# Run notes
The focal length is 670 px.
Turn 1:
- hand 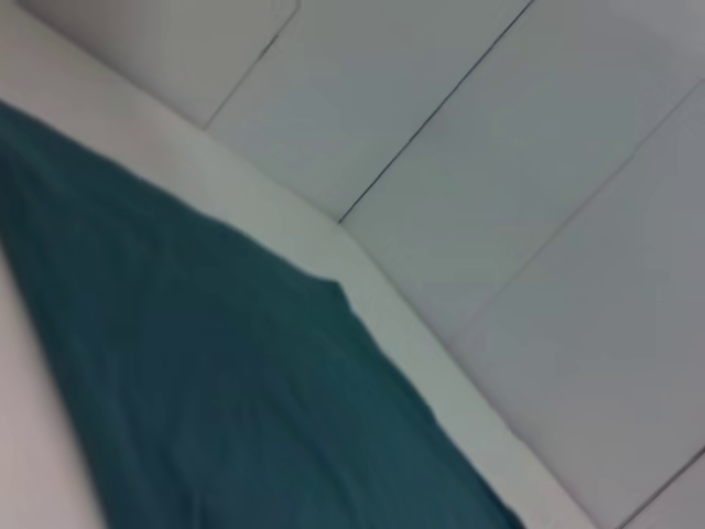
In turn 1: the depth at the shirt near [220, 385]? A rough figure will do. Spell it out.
Four hundred forty-four millimetres.

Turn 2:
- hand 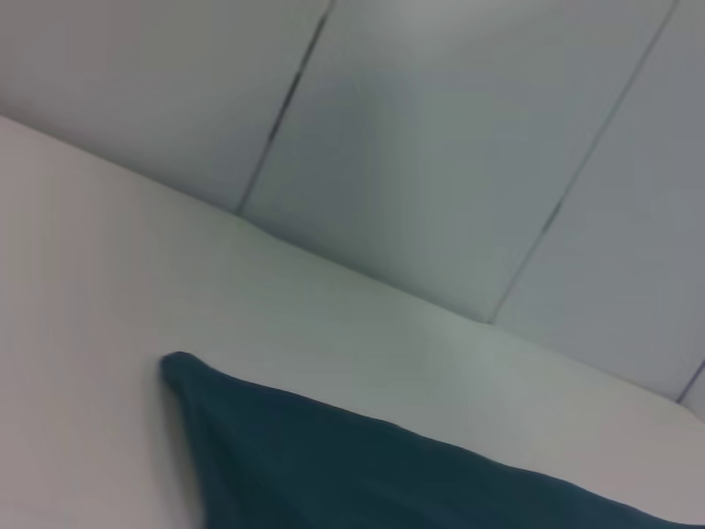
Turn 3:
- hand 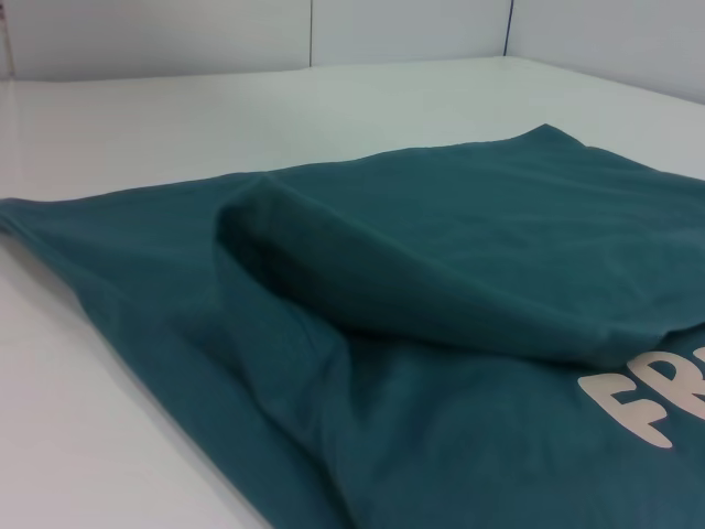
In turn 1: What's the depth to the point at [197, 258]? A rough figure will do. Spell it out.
Six hundred four millimetres.

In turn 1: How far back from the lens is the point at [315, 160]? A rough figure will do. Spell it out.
One thousand two hundred seventy-seven millimetres.

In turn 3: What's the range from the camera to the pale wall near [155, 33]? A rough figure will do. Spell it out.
Eight hundred forty millimetres.

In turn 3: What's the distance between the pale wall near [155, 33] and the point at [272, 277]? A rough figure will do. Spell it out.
Six hundred twenty-nine millimetres.

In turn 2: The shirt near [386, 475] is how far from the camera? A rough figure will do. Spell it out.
Four hundred forty millimetres.

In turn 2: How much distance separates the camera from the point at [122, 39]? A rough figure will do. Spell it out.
Seven hundred forty-seven millimetres.

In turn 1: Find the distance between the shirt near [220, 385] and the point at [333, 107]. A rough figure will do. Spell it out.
Eight hundred sixty-five millimetres.

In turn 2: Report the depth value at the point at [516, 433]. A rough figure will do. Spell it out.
Six hundred twenty-five millimetres.

